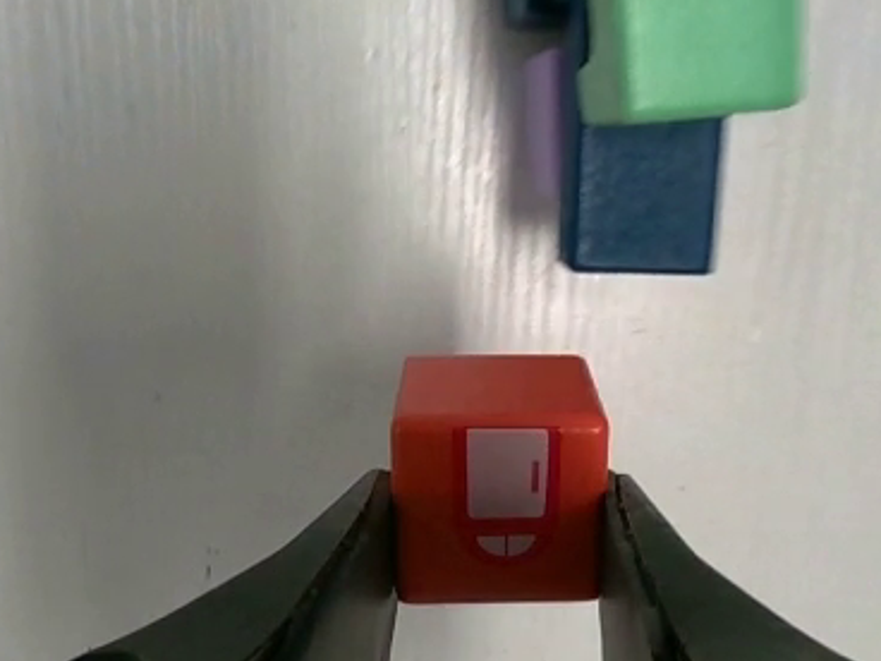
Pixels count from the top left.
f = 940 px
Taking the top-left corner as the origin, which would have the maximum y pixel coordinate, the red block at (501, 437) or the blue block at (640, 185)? The red block
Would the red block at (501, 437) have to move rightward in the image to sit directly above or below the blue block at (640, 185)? Yes
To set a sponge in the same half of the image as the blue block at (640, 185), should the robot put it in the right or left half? Right
